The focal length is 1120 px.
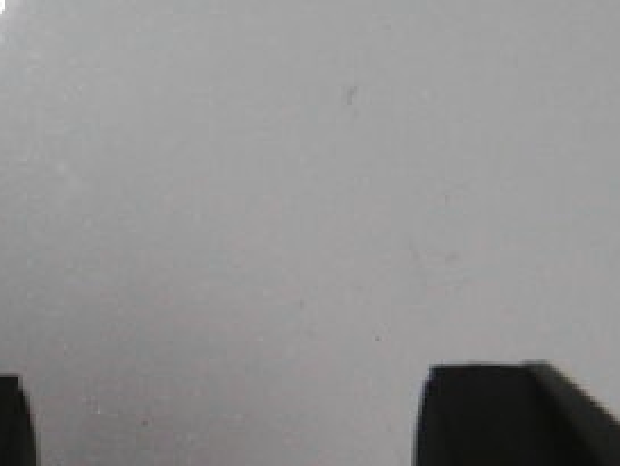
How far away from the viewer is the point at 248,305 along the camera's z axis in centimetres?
33.5

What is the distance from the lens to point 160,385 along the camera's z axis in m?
0.32

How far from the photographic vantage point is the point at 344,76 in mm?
369

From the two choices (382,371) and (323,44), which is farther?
(323,44)

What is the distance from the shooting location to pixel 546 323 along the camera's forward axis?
34.8cm

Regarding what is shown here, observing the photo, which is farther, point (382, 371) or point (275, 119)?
point (275, 119)

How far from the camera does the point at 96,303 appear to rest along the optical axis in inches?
12.87

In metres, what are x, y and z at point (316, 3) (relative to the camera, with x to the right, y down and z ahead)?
(0.002, -0.078, 0.378)

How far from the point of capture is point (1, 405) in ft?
0.33

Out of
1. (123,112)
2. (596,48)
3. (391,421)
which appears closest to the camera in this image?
(391,421)

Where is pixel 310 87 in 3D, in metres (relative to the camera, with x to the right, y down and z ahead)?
(0.000, -0.048, 0.365)

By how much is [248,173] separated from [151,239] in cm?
3.8

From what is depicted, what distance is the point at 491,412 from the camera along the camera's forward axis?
105mm

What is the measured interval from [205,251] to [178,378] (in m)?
0.04

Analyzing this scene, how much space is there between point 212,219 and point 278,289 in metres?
0.03

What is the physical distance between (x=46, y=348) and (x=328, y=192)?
99mm

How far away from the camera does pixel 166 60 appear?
1.184 ft

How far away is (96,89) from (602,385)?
0.18 m

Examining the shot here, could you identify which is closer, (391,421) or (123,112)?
(391,421)

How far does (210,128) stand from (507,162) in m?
0.10

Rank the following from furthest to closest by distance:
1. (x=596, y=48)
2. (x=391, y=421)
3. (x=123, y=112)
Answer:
(x=596, y=48)
(x=123, y=112)
(x=391, y=421)

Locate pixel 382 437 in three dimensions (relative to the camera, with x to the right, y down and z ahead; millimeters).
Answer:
(20, 58, 327)

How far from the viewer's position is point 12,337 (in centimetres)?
31.9
